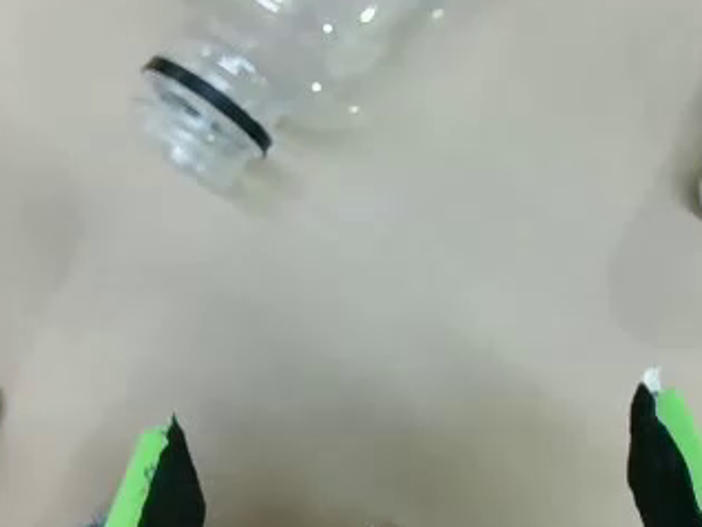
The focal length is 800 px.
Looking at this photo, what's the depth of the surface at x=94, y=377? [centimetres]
around 24.5 cm
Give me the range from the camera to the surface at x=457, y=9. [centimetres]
around 26.5 cm
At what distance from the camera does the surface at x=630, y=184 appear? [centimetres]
around 26.6 cm
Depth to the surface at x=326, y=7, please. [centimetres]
around 26.0 cm
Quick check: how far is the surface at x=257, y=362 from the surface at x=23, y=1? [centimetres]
around 14.6 cm
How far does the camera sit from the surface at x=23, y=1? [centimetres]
around 25.1 cm
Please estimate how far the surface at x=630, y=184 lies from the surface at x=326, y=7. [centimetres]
around 11.9 cm
